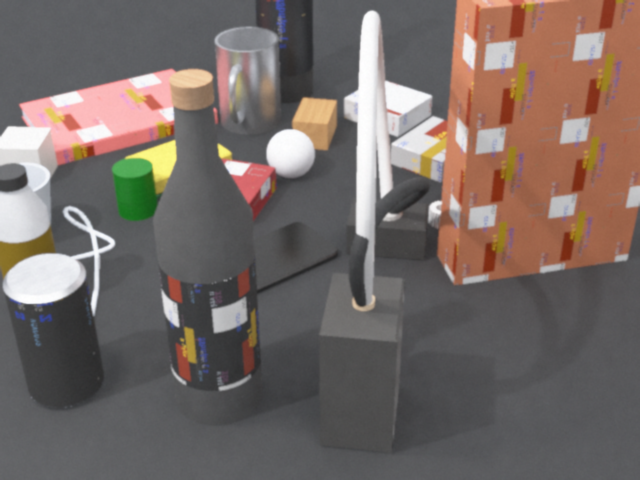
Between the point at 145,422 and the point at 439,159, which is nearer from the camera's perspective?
the point at 145,422

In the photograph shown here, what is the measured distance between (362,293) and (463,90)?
0.820 ft

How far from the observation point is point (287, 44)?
1.254 meters

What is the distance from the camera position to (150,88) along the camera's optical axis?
1.301 metres

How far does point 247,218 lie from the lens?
71.9cm

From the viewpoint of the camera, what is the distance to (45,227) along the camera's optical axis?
88.7 cm

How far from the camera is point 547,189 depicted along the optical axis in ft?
3.017

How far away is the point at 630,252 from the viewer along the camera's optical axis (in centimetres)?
100.8

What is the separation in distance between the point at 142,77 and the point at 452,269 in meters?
0.590

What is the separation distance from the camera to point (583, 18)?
0.824m

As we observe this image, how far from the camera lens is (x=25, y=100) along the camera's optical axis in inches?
51.80

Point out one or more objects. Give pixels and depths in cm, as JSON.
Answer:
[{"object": "bottle", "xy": [207, 267], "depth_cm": 71.0}, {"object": "book", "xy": [106, 116], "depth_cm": 123.3}]

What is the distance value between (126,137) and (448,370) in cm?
55.2

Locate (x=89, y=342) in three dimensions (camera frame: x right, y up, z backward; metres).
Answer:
(-0.194, -0.086, -0.802)

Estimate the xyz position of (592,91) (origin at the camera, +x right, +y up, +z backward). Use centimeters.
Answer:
(24.9, 13.5, -86.8)

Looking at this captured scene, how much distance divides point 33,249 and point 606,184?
553mm

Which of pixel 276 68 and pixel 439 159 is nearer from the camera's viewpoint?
pixel 439 159

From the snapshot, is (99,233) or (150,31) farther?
(150,31)
